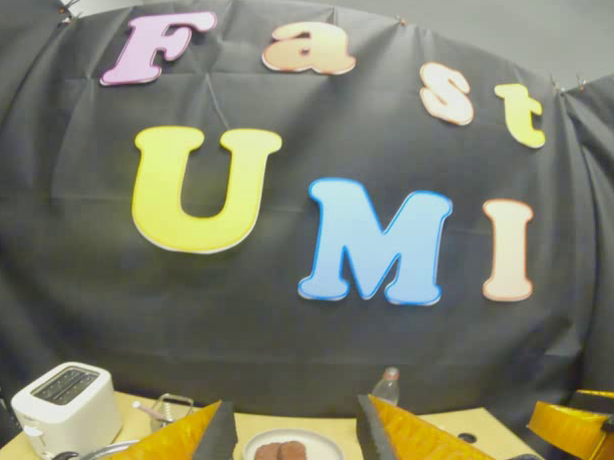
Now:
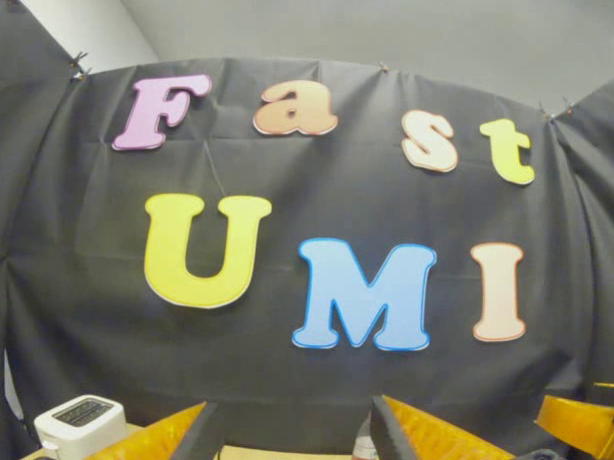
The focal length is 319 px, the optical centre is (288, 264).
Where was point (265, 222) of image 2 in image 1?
[273, 158]
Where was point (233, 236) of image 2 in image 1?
[237, 173]
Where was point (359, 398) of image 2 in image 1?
[368, 356]
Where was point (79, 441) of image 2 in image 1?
[66, 424]
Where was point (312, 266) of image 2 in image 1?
[323, 209]
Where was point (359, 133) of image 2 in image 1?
[375, 78]
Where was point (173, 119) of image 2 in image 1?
[171, 53]
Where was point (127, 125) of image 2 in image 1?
[118, 60]
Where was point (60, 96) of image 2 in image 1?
[45, 39]
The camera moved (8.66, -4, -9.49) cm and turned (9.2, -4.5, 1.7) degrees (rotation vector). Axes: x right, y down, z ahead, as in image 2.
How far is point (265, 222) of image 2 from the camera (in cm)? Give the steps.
In image 1: (273, 158)
Lens distortion: too large to triangulate
Depth by eye ≈ 96.4 cm
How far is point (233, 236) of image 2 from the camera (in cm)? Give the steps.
In image 1: (237, 173)
Lens distortion: too large to triangulate
Depth by eye ≈ 94.2 cm
